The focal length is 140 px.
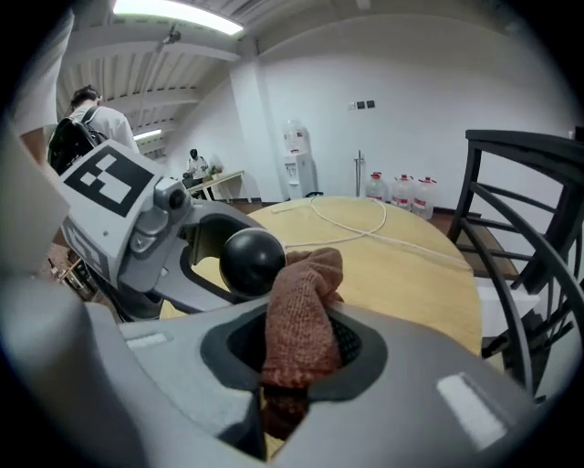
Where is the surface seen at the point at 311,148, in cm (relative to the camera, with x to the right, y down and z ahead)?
(22.6, -112.4, 172.3)

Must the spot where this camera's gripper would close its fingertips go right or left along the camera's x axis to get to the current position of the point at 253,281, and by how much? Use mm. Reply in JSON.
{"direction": "left", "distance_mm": 31}

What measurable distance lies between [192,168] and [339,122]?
3.205 metres

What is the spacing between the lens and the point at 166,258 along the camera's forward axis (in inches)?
3.20

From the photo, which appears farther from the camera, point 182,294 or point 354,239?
point 354,239

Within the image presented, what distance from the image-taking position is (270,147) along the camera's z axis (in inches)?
71.14

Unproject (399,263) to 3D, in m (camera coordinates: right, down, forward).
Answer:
(0.163, 0.051, 0.185)

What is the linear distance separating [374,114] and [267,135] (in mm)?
1395

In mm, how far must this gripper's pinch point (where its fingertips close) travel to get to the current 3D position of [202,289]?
64

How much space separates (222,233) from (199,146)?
12.866ft

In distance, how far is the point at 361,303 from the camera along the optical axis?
151mm

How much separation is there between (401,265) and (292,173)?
180.4cm

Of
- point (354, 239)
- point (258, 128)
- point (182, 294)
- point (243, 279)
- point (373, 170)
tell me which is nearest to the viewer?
point (182, 294)

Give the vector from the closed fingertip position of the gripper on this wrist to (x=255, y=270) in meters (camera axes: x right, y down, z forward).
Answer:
(-0.025, -0.021, 0.004)

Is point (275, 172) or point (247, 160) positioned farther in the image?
point (247, 160)

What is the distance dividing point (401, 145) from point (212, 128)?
329.8cm

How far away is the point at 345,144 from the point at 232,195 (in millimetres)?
2632

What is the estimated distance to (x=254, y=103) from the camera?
1506mm

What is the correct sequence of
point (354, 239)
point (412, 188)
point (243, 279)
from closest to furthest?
point (243, 279), point (354, 239), point (412, 188)

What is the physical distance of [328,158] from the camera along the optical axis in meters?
1.694

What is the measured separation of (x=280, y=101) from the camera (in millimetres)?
1495

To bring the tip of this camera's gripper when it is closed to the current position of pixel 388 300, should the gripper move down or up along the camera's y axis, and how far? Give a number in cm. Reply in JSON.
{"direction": "down", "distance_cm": 3.4}

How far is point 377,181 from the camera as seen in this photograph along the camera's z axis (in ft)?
4.776

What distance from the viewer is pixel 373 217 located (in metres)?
0.310

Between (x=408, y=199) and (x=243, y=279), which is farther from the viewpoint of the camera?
(x=408, y=199)

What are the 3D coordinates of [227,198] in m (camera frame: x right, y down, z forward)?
(-1.672, -0.800, 3.201)

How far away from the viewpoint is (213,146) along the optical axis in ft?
8.099
